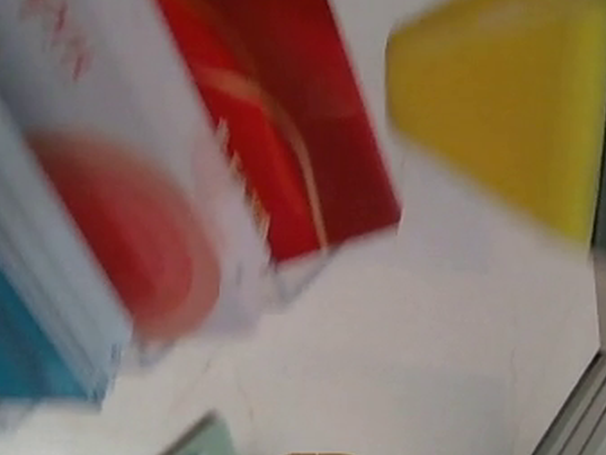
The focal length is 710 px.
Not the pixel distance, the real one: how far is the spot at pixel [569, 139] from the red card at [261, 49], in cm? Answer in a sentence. A string stretched from the spot at pixel [569, 139] to the red card at [261, 49] would measure 6.8 cm.
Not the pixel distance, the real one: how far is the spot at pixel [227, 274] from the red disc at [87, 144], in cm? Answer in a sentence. A string stretched from the spot at pixel [227, 274] to the red disc at [87, 144] would measure 3.7 cm.
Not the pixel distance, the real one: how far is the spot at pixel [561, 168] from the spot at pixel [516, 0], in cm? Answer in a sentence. A string stretched from the spot at pixel [561, 168] to the spot at pixel [516, 0] would measure 2.5 cm.
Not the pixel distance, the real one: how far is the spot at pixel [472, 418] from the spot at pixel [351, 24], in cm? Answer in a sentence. A string stretched from the spot at pixel [472, 418] to the spot at pixel [351, 24] would measure 26.0 cm.
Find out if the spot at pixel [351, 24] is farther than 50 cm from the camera No.
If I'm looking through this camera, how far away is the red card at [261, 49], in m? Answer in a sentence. From the lens, the red card at [261, 49] is about 0.141 m away.
